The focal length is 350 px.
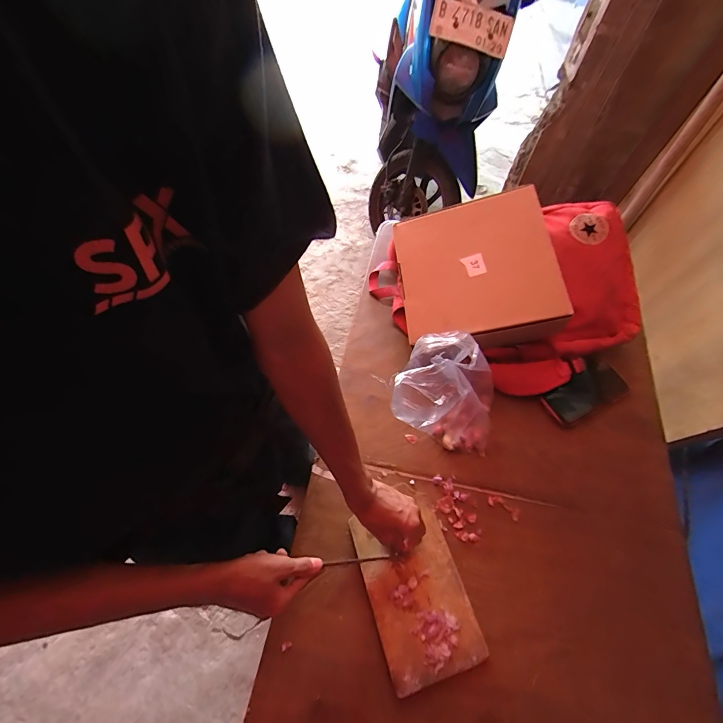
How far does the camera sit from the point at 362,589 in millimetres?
523

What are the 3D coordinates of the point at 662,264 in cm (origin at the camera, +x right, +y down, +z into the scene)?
(88.3, -28.3, 102.5)

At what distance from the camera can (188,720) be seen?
1.006 metres

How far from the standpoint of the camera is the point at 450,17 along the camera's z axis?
1.157 meters

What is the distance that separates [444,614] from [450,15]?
65.29 inches

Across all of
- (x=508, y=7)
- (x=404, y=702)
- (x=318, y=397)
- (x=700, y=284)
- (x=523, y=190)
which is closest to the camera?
(x=318, y=397)

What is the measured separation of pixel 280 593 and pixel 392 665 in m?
0.195

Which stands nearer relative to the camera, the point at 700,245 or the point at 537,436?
the point at 537,436

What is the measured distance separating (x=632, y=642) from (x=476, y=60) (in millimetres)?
1583

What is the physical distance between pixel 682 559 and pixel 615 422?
0.725ft

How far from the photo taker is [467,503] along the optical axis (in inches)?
22.75

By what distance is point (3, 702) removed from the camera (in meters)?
1.016

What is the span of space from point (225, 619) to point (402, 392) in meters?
1.104

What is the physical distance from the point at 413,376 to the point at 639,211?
1237 millimetres

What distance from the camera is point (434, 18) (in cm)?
113.3

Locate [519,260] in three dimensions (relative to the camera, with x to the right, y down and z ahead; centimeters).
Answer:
(26.9, -17.2, 59.5)

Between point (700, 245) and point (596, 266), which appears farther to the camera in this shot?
point (700, 245)

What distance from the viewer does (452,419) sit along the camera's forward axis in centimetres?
62.1

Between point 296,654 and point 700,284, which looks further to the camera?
point 700,284

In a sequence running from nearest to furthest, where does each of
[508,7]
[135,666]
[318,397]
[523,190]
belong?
[318,397]
[523,190]
[135,666]
[508,7]

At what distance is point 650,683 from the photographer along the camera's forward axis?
0.469 metres

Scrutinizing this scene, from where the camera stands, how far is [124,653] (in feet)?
3.523

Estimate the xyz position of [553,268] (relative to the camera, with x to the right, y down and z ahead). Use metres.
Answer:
(0.316, -0.152, 0.576)
